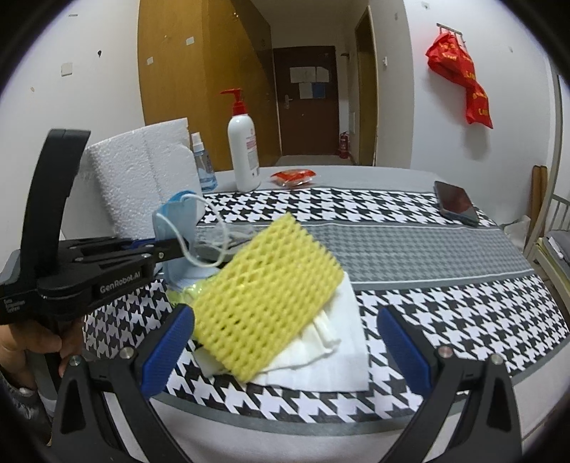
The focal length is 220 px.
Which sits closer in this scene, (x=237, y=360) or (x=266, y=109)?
(x=237, y=360)

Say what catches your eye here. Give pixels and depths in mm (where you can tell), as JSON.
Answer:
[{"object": "houndstooth tablecloth", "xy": [463, 303], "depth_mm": 152}, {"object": "red packet", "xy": [294, 177], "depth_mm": 385}, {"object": "mask", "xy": [175, 217], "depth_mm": 167}, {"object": "small spray bottle", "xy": [203, 167], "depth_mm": 420}, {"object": "white pump bottle", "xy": [244, 153], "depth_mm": 360}, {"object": "yellow foam net", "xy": [264, 299]}]

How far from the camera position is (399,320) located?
0.281 feet

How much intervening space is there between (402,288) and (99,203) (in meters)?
0.299

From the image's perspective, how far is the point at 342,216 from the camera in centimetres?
29.9

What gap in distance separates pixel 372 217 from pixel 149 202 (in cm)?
28.9

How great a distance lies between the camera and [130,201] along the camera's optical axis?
0.175 metres

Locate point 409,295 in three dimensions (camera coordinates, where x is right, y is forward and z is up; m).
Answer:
(0.114, 0.174, -0.049)

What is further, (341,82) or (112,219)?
(341,82)

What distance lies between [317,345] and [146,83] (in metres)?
1.873

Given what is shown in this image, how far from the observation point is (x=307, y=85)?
9.672ft

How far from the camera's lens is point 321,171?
0.470 metres

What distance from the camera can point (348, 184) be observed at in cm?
40.2

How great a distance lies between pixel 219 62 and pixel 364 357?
1850mm

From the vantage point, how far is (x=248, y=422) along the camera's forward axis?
0.331 ft

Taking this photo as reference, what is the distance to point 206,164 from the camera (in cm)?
42.1

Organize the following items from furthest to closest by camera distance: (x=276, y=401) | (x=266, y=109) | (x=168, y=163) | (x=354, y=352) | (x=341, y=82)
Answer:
(x=341, y=82)
(x=266, y=109)
(x=168, y=163)
(x=354, y=352)
(x=276, y=401)

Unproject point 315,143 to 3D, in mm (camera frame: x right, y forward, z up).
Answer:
(535, 3546, 1739)
